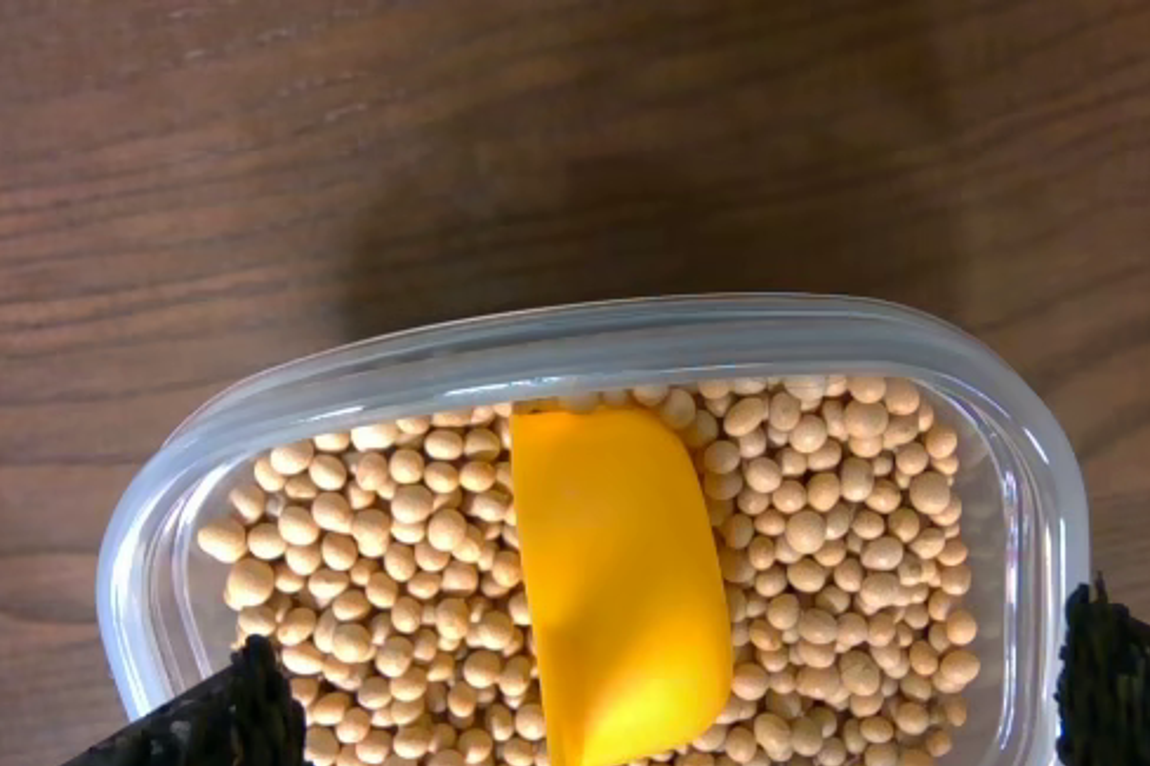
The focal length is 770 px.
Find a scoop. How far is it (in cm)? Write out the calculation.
Pixel: (616, 531)
Opposite edges: (534, 632), (725, 607)
Size in the image = √((725 - 534)² + (632 - 607)²) = 193 px
Physical size ≈ 3.4 cm
Distance from the camera = focal length · physical size / size in the image = 770 · 3.4 / 193 = 13.6 cm
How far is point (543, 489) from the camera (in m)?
0.128
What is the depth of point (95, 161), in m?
0.169
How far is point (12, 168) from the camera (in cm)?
16.9
